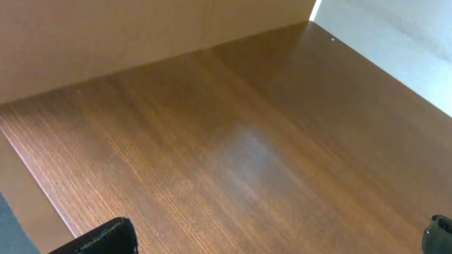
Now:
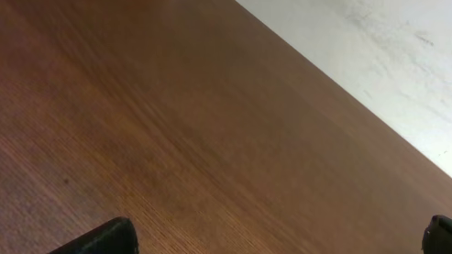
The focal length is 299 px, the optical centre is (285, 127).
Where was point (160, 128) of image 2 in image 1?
[331, 148]
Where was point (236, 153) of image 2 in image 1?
[370, 161]
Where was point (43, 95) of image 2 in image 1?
[279, 134]
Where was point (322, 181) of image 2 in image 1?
[425, 177]
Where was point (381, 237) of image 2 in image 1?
out of view
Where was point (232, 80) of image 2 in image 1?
[359, 113]
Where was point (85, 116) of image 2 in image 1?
[298, 144]
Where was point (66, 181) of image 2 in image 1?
[302, 175]
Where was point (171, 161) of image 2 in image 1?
[340, 166]
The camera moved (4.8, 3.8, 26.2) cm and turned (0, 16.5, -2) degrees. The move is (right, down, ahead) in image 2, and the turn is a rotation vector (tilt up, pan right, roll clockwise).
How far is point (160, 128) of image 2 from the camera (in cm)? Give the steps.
Same point in image 1: (331, 148)
Lens distortion: small
With the camera's turn undone = (331, 148) rotated by (0, -16.5, 2) degrees = (244, 148)
Shift in x = 244 − 160 = 84 px
Pixels from centre = 244 − 285 = -41 px
Depth = (focal length × move right − pixels from centre × move ahead) / shift = (299 × 4.8 − (-41) × 26.2) / 84 = (1435.2 − (-1074.2)) / 84 = 2509.4 / 84 = 29.9 cm
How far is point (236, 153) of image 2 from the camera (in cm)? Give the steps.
Same point in image 1: (370, 161)
Lens distortion: small
With the camera's turn undone = (370, 161) rotated by (0, -16.5, 2) degrees = (281, 161)
Shift in x = 281 − 236 = 45 px
Pixels from centre = 281 − 285 = -4 px
Depth = (focal length × move right − pixels from centre × move ahead) / shift = (299 × 4.8 − (-4) × 26.2) / 45 = (1435.2 − (-104.8)) / 45 = 1540 / 45 = 34.2 cm
